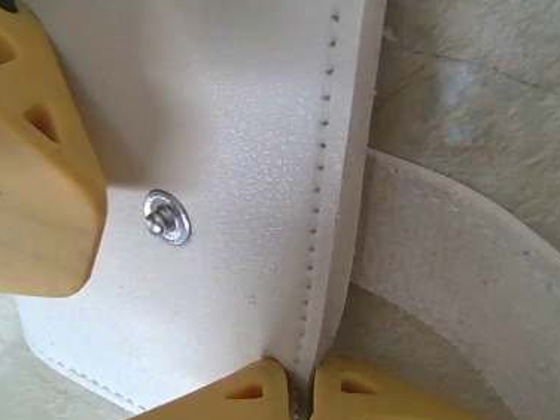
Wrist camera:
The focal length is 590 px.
Suppose a fan blew on the snap stud from the side that faces the centre of the picture. Which way would it get pushed, left or right? left
Imagine arms parked at each side of the frame. Which arm, left or right, would need to stretch less to reach the snap stud? left
